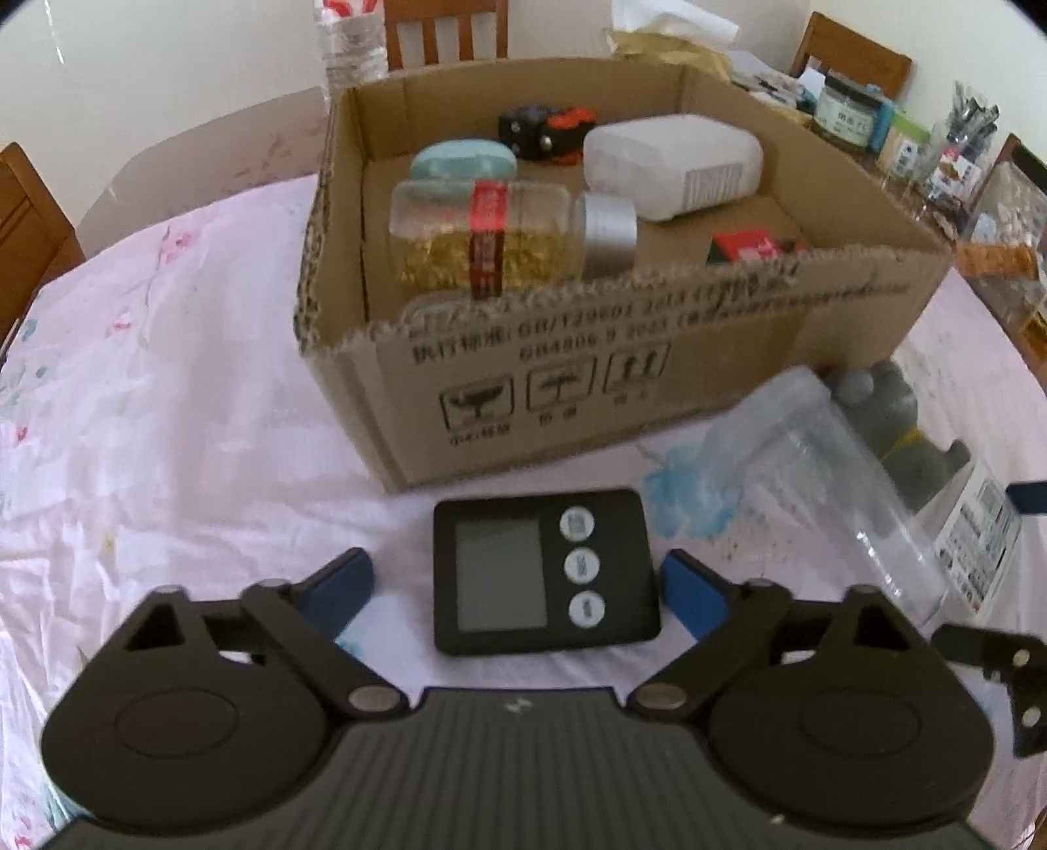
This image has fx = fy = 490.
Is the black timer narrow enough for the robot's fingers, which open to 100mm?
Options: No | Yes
Yes
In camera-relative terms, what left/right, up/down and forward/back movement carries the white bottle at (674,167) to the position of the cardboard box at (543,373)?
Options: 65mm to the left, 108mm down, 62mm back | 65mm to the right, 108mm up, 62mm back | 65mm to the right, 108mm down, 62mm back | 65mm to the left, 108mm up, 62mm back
65mm to the left, 108mm down, 62mm back
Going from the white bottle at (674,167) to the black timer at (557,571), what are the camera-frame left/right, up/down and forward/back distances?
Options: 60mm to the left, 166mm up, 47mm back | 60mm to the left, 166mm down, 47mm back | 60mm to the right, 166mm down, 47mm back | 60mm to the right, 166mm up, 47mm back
60mm to the left, 166mm down, 47mm back
